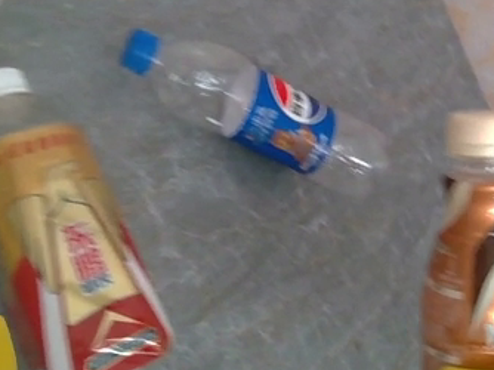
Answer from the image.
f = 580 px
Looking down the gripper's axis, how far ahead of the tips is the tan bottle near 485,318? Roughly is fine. Approx. 13 centimeters
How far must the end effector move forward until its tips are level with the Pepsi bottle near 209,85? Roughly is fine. Approx. 32 centimeters
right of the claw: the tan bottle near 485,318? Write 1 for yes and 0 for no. 1
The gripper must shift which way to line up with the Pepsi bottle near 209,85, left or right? Left
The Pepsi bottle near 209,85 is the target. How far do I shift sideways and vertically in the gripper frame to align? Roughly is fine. Left by 7 centimeters; down by 8 centimeters
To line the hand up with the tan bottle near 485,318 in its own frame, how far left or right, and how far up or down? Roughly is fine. Right by 8 centimeters; down by 12 centimeters
